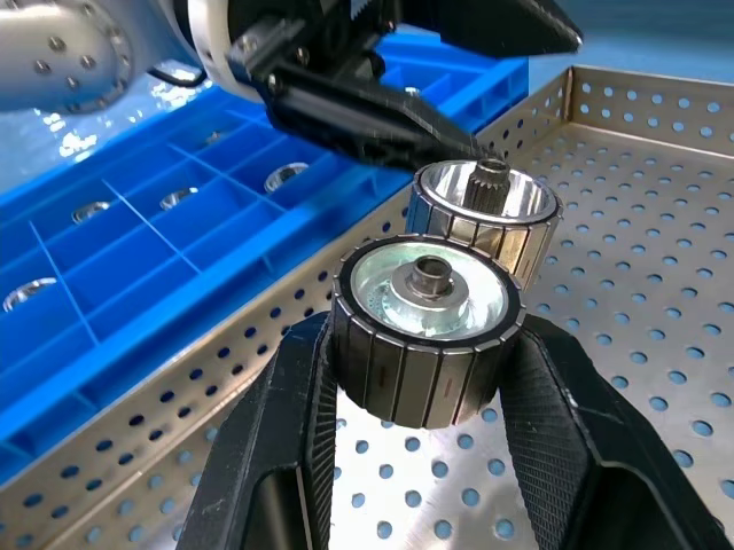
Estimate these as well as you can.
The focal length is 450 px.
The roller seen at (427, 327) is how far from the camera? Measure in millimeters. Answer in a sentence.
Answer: The roller seen at (427, 327) has a depth from the camera of 75 mm.
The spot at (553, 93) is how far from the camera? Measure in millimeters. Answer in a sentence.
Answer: The spot at (553, 93) has a depth from the camera of 293 mm.
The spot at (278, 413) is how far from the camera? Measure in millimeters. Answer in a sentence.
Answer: The spot at (278, 413) has a depth from the camera of 65 mm.
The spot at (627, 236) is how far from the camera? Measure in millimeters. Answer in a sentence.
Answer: The spot at (627, 236) has a depth from the camera of 233 mm.
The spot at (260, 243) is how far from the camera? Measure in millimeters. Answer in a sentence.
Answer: The spot at (260, 243) has a depth from the camera of 203 mm.
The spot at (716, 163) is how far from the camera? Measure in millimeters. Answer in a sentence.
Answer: The spot at (716, 163) has a depth from the camera of 255 mm.
